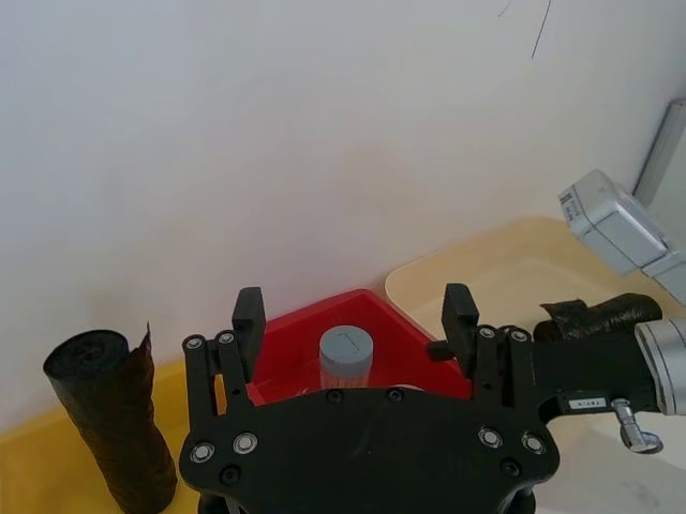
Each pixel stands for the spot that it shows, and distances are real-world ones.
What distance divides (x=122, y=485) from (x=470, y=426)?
1.021ft

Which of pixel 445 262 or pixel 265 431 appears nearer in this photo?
pixel 265 431

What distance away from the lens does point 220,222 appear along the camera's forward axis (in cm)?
37.1

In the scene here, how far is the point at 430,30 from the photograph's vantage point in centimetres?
39.9

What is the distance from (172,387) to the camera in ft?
1.261

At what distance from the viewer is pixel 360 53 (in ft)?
1.216

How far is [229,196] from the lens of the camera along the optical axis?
0.365 metres

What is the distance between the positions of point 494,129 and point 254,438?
50.4 centimetres

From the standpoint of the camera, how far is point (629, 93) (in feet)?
2.127

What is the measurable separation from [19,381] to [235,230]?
0.209m

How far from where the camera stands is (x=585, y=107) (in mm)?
601

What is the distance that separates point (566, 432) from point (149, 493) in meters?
0.379

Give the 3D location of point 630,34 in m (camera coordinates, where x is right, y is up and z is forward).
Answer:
(0.398, 0.315, 0.581)

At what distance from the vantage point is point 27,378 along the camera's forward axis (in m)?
0.337

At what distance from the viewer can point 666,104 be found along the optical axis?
0.732 meters

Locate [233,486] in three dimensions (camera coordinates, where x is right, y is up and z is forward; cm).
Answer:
(-2.4, -5.0, 9.3)

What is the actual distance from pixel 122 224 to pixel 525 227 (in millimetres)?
548

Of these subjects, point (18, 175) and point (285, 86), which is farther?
point (285, 86)

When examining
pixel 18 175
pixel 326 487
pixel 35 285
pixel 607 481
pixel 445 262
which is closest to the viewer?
pixel 326 487

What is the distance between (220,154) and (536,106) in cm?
41.3

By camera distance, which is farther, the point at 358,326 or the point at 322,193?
the point at 358,326

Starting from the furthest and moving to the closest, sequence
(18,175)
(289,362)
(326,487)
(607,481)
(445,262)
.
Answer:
(445,262) → (289,362) → (607,481) → (18,175) → (326,487)

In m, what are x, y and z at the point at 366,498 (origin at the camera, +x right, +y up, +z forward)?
(0.005, -0.050, 0.089)
